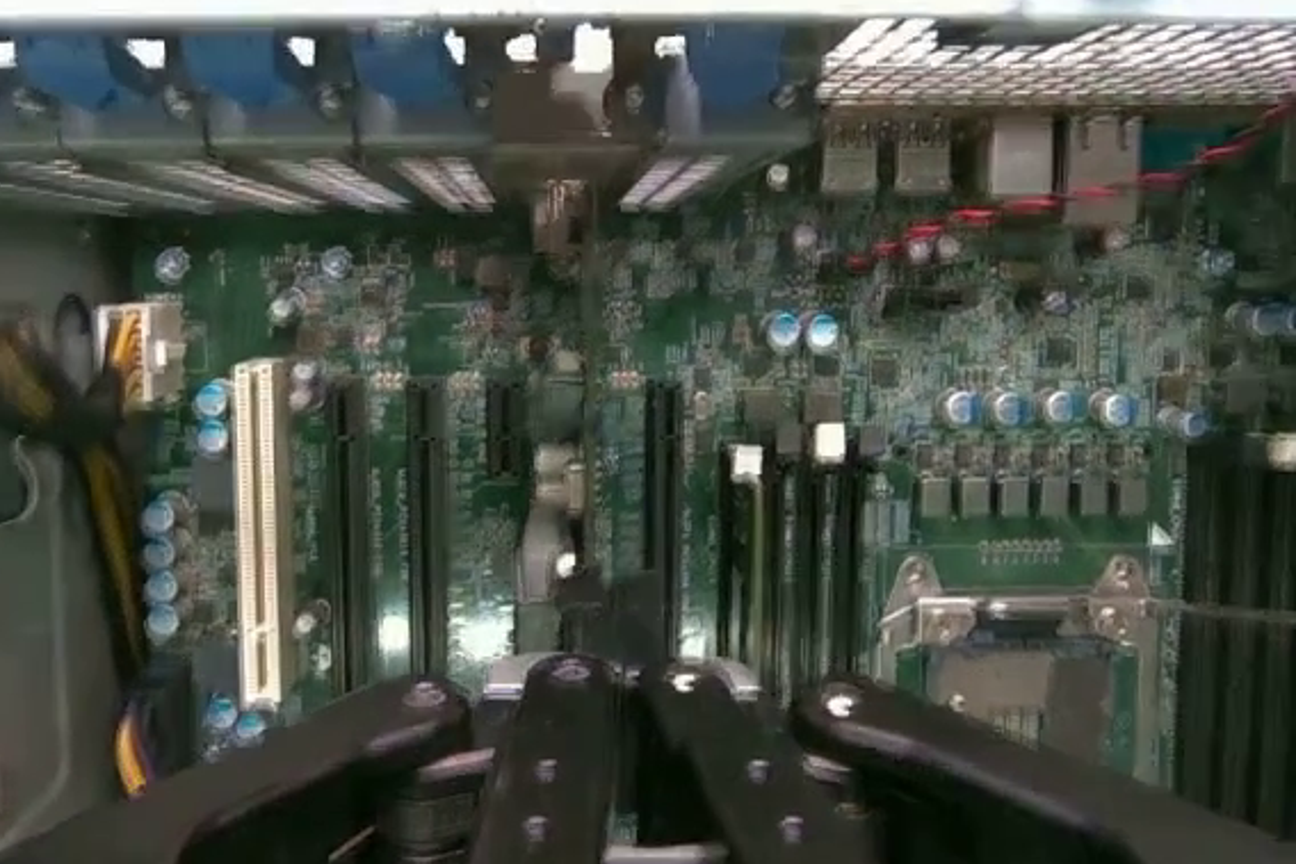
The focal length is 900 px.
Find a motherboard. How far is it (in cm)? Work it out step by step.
Location: (863, 409)
Edges: (152, 422), (1189, 450)
Size in the image = sqrt((1189 - 152)**2 + (450 - 422)**2) = 1037 px
Real size ~ 27.4 cm
Distance from the camera = focal length * real size / size in the image = 900 * 27.4 / 1037 = 23.8 cm
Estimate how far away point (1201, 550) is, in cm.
23.7
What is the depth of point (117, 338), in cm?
20.5
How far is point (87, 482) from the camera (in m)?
0.214
